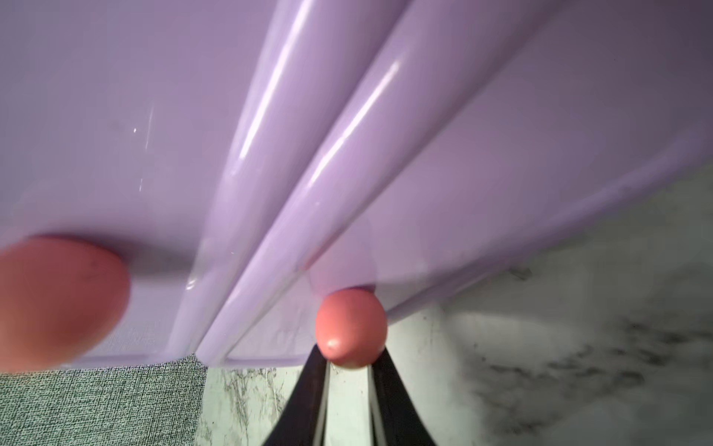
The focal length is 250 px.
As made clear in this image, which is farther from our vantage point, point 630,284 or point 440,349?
point 440,349

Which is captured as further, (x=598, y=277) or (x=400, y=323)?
(x=400, y=323)

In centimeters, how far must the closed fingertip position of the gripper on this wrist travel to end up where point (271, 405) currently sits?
20.2

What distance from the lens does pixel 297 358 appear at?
13.2 centimetres

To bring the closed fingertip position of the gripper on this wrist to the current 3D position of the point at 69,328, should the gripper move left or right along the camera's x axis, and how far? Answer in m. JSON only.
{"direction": "left", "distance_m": 0.052}

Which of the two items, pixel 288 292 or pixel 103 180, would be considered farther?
pixel 288 292

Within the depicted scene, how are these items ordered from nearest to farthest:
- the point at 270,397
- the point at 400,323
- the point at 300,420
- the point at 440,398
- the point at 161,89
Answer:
the point at 161,89 → the point at 300,420 → the point at 440,398 → the point at 400,323 → the point at 270,397

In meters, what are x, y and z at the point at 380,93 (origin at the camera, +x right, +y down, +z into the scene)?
(0.005, -0.017, 0.036)

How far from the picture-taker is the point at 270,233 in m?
0.055

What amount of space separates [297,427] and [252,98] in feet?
0.224

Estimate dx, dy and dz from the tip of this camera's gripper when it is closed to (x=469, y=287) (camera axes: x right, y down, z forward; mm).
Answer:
(47, -25, 2)

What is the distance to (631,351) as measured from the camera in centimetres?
6.0

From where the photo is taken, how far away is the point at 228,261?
62 millimetres

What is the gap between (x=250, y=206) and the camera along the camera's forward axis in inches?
1.93

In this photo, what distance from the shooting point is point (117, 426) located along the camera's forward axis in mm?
509

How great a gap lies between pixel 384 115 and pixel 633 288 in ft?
0.250

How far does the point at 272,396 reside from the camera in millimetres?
243

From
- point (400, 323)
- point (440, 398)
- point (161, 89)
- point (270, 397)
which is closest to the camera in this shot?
point (161, 89)

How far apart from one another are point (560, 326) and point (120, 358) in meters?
0.161

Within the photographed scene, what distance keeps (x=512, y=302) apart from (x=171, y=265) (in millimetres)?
103

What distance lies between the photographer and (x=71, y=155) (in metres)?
0.040

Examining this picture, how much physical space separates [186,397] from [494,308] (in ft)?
2.445

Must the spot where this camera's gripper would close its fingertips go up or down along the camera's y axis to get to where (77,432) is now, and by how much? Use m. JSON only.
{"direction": "down", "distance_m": 0.336}

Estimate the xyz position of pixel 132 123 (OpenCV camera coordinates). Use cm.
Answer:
(-3.3, -1.3, 3.9)

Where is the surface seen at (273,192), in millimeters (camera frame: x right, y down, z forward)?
(-14, -4, 47)

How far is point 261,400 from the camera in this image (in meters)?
0.264

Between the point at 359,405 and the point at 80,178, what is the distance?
146mm
